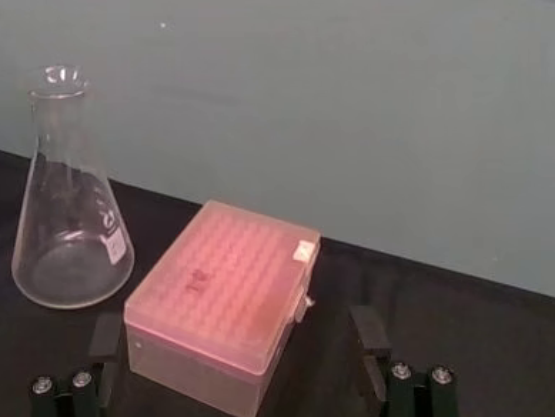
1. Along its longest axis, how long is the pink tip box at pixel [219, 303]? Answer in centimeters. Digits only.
12
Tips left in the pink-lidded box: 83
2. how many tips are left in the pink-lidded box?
83 tips
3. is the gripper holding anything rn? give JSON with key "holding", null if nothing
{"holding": null}
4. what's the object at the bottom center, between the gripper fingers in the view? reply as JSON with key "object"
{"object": "pipette tip box"}
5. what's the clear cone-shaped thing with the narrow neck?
glass Erlenmeyer flask
